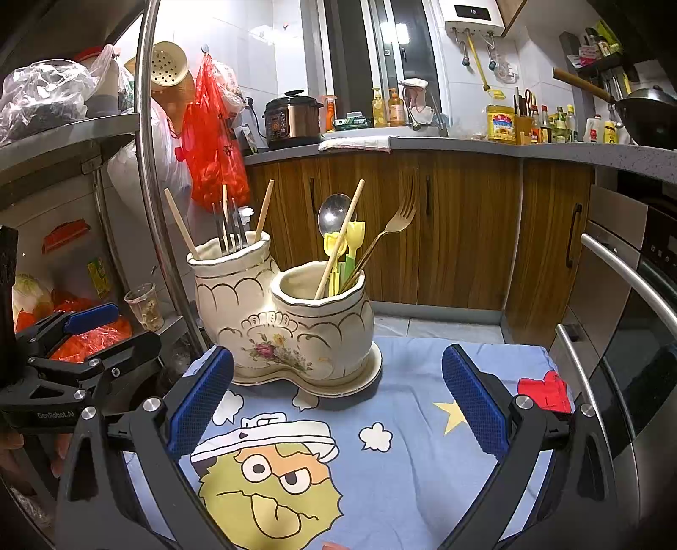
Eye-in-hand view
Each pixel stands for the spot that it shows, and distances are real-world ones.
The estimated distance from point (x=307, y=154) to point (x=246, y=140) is 355 millimetres.
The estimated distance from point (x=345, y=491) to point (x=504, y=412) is 162 millimetres.
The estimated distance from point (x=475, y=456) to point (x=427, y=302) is 991 millimetres.
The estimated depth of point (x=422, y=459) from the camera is 170 millimetres.
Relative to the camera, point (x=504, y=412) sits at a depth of 61 millimetres.
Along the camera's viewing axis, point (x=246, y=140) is 1051 millimetres out.
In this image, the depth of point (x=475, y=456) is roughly 158 millimetres.
